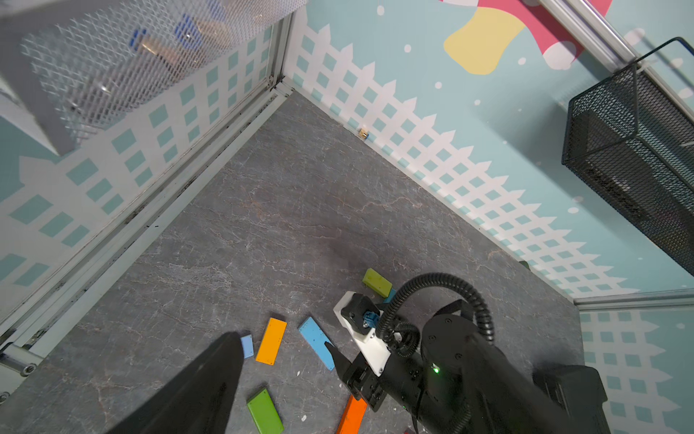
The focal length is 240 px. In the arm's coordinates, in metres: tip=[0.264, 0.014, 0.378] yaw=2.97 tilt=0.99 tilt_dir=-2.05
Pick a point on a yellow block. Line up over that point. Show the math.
Yellow block: pixel (273, 335)
Spot straight below the gripper: (254, 339)
Error right in the picture ≈ 0.027 m
Error up in the picture ≈ 0.005 m
Picture right, in the arm's axes = (cos(yaw), sin(yaw)) = (cos(2.97), sin(2.97)) = (-0.985, 0.171)
Picture up, in the arm's axes = (-sin(yaw), cos(yaw)) = (-0.171, -0.985)
Move = error right × picture right + error up × picture up = 0.027 × (-0.985, 0.171) + 0.005 × (-0.171, -0.985) = (-0.027, 0.000) m
Goal = tip + move = (0.264, 0.014) + (-0.027, 0.000) = (0.237, 0.014) m
Distance to move = √((-0.027)² + 0.000²) = 0.027 m
Lined up to begin with (within 0.02 m)? 0.027 ≥ 0.02, so no
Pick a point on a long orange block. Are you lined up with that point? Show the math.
Long orange block: pixel (352, 410)
Spot straight below the gripper: (254, 339)
Error right in the picture ≈ 0.171 m
Error up in the picture ≈ -0.100 m
Picture right, in the arm's axes = (cos(yaw), sin(yaw)) = (cos(2.97), sin(2.97)) = (-0.985, 0.171)
Picture up, in the arm's axes = (-sin(yaw), cos(yaw)) = (-0.171, -0.985)
Move = error right × picture right + error up × picture up = 0.171 × (-0.985, 0.171) + (-0.100) × (-0.171, -0.985) = (-0.151, 0.128) m
Goal = tip + move = (0.264, 0.014) + (-0.151, 0.128) = (0.113, 0.142) m
Distance to move = √((-0.151)² + 0.128²) = 0.198 m
Lined up (within 0.02 m)? 0.198 ≥ 0.02, so no
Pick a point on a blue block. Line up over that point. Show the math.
Blue block: pixel (309, 329)
Spot straight below the gripper: (254, 339)
Error right in the picture ≈ 0.088 m
Error up in the picture ≈ 0.014 m
Picture right, in the arm's axes = (cos(yaw), sin(yaw)) = (cos(2.97), sin(2.97)) = (-0.985, 0.171)
Picture up, in the arm's axes = (-sin(yaw), cos(yaw)) = (-0.171, -0.985)
Move = error right × picture right + error up × picture up = 0.088 × (-0.985, 0.171) + 0.014 × (-0.171, -0.985) = (-0.089, 0.001) m
Goal = tip + move = (0.264, 0.014) + (-0.089, 0.001) = (0.175, 0.015) m
Distance to move = √((-0.089)² + 0.001²) = 0.089 m
Lined up to begin with (within 0.02 m)? 0.089 ≥ 0.02, so no
